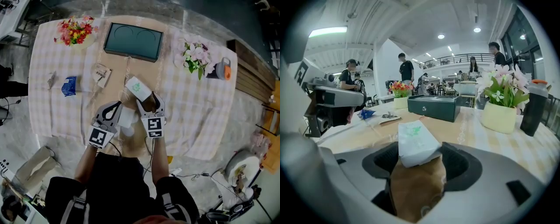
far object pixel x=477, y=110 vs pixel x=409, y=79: pixel x=409, y=79
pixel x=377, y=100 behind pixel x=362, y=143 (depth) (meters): 1.47
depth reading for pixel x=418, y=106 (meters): 0.30
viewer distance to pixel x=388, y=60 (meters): 2.33
